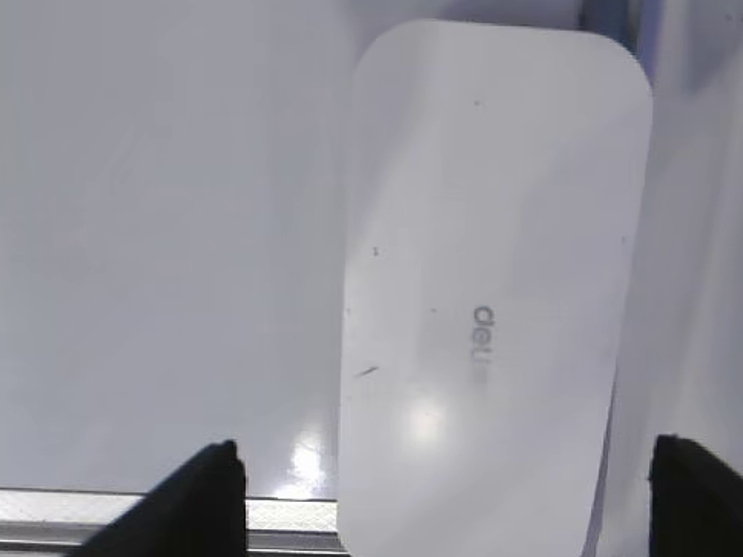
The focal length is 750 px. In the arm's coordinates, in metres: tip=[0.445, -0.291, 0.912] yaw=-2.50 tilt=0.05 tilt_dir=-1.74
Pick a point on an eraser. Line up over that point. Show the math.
Eraser: pixel (488, 296)
Spot straight below the gripper: (434, 357)
Gap right in the image ≈ 0.012 m
Gap up in the image ≈ 0.014 m
Image right, in the arm's axes = (cos(yaw), sin(yaw)) = (cos(-2.50), sin(-2.50)) = (-0.801, -0.598)
Image up, in the arm's axes = (-sin(yaw), cos(yaw)) = (0.598, -0.801)
Move = gap right × image right + gap up × image up = 0.012 × (-0.801, -0.598) + 0.014 × (0.598, -0.801) = (-0.001, -0.018) m
Target = tip + move = (0.445, -0.291) + (-0.001, -0.018) = (0.444, -0.309) m
Distance to move = √((-0.001)² + (-0.018)²) = 0.018 m
Lined up already (within 0.02 m)? 0.018 < 0.02, so yes
